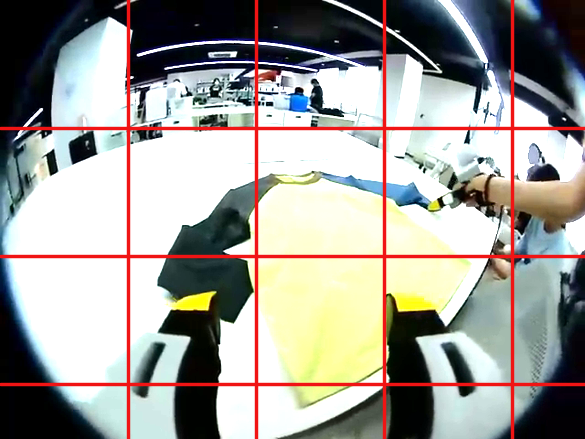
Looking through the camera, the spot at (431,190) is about 0.567 meters away.
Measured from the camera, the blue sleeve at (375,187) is 0.478 meters away.
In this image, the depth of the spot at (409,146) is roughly 4.517 meters.
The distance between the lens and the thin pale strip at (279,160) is 0.568 meters.
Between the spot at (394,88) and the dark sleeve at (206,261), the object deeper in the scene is the spot at (394,88).
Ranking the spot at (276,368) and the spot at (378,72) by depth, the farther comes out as the spot at (378,72).
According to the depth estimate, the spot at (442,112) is 3.343 meters from the camera.
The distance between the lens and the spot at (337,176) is 0.503 meters.
